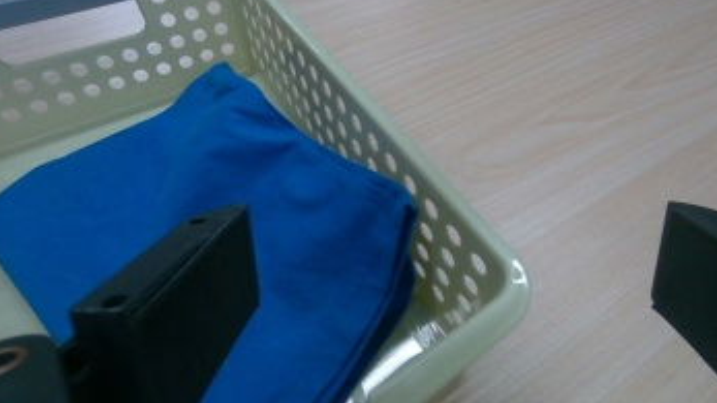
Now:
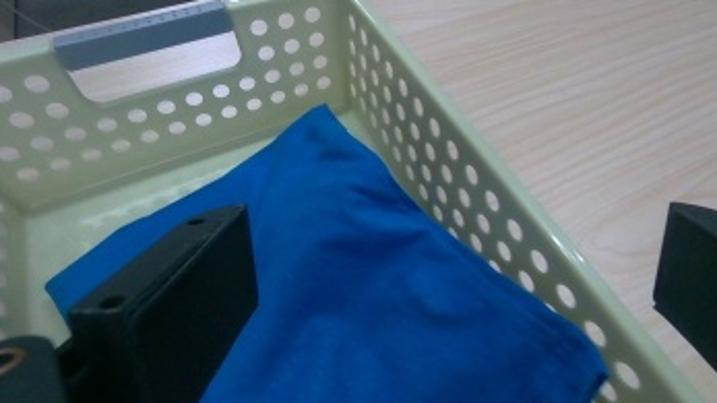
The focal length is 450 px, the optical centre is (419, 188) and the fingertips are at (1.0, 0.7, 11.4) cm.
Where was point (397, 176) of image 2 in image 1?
[294, 121]
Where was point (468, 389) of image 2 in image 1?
[325, 253]
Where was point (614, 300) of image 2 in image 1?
[426, 162]
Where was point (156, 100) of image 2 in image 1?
[68, 63]
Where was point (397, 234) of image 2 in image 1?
[273, 145]
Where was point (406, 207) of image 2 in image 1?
[281, 125]
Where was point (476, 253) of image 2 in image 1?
[339, 154]
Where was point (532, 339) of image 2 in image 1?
[368, 201]
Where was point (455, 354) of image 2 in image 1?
[314, 227]
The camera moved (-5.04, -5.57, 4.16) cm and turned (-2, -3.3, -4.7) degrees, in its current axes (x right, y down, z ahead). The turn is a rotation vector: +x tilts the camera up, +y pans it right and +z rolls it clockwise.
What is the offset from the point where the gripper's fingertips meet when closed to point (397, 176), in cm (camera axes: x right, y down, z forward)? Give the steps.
Same point in image 1: (294, 121)
Lens distortion: small
Corrected for the turn = (294, 121) rotated by (2, 3.3, 4.7) degrees = (327, 97)
Disparity in y = 97 − 176 = -79 px
Pixels from centre = 97 − 188 = -91 px
Depth = (focal length × move down − pixels from centre × move ahead) ÷ disparity = (450 × (-5.57) − (-91) × 4.16) ÷ (-79) = (-2506.5 − (-378.56)) ÷ (-79) = -2127.94 ÷ (-79) = 26.9 cm
Right of the camera = (x − centre x) × depth ÷ focal length = (397 − 419) × 26.9 ÷ 450 = -1.3 cm
Down from the camera = (y − centre y) × depth ÷ focal length = (176 − 188) × 26.9 ÷ 450 = -0.7 cm
Offset = (right, down, depth) − fingertips = (-1.3, -0.7, 26.9) − (1.0, 0.7, 11.4) = (-2.3, -1.4, 15.5) cm
Between the fingers? no
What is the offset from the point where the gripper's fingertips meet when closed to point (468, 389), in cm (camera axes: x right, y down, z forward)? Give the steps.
Same point in image 1: (325, 253)
Lens distortion: small
Corrected for the turn = (325, 253) rotated by (2, 3.3, 4.7) degrees = (348, 230)
Disparity in y = 230 − 389 = -159 px
Pixels from centre = 230 − 188 = 42 px
Depth = (focal length × move down − pixels from centre × move ahead) ÷ disparity = (450 × (-5.57) − 42 × 4.16) ÷ (-159) = (-2506.5 − 174.72) ÷ (-159) = -2681.22 ÷ (-159) = 16.9 cm
Right of the camera = (x − centre x) × depth ÷ focal length = (468 − 419) × 16.9 ÷ 450 = 1.8 cm
Down from the camera = (y − centre y) × depth ÷ focal length = (389 − 188) × 16.9 ÷ 450 = 7.5 cm
Offset = (right, down, depth) − fingertips = (1.8, 7.5, 16.9) − (1.0, 0.7, 11.4) = (0.8, 6.8, 5.5) cm
Between the fingers? no
